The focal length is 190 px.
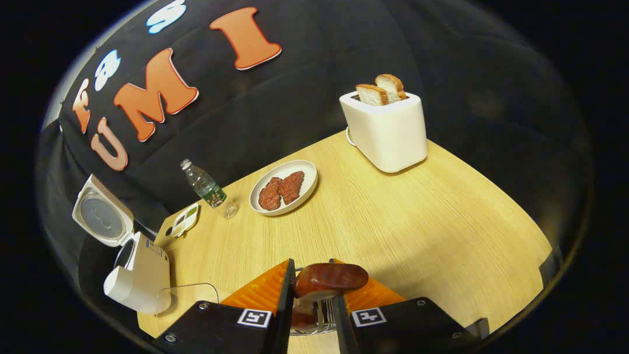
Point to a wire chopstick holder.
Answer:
[314, 321]

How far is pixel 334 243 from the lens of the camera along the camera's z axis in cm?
30.6

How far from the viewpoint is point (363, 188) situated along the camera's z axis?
388 millimetres

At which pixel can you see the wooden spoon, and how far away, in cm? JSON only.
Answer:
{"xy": [330, 279], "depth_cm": 8.7}

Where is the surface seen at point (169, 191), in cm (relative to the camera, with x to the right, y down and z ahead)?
(-71.7, 7.7, 72.8)

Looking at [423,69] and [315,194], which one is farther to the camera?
[423,69]

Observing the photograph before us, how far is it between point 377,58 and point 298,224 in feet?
2.155

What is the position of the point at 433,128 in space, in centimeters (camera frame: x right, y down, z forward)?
(51.6, -24.0, 67.0)

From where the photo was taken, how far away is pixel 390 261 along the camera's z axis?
9.22 inches

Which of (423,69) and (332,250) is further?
(423,69)

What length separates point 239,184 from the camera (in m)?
0.661

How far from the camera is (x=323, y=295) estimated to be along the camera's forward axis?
91 millimetres

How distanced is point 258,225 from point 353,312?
15.91 inches

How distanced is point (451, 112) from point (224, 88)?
0.855 m

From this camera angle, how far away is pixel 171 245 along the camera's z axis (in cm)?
51.5

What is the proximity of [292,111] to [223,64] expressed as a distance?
12.37 inches

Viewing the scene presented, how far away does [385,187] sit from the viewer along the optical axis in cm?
36.4

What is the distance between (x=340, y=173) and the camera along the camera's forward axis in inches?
18.25

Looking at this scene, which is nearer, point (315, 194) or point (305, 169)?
point (315, 194)
